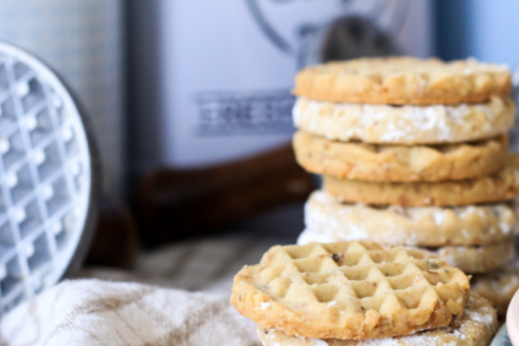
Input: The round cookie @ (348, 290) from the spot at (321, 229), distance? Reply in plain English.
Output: They're about 5.9 centimeters apart.
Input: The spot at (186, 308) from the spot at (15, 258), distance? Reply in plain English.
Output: They're about 6.5 centimeters apart.
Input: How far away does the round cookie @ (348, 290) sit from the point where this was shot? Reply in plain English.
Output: Around 29.0 centimeters.
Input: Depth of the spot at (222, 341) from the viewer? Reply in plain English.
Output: That's 34.1 centimeters.
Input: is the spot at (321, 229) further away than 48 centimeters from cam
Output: No
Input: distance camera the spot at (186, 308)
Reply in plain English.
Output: I'd say 34.4 centimeters.
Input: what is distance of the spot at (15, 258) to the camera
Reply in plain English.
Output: About 36.4 centimeters from the camera.
